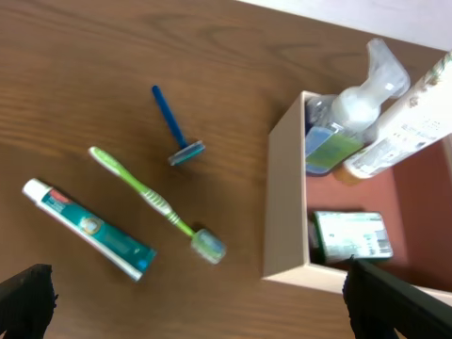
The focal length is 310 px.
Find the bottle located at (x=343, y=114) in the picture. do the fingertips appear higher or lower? lower
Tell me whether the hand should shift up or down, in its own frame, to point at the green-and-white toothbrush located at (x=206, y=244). down
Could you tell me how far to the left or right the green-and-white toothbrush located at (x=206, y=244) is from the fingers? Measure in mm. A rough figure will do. right: 13
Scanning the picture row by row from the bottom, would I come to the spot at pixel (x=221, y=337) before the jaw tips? yes
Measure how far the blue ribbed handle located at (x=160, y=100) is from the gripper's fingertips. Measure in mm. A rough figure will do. 322
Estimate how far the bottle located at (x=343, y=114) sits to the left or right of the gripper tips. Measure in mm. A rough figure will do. right: 145
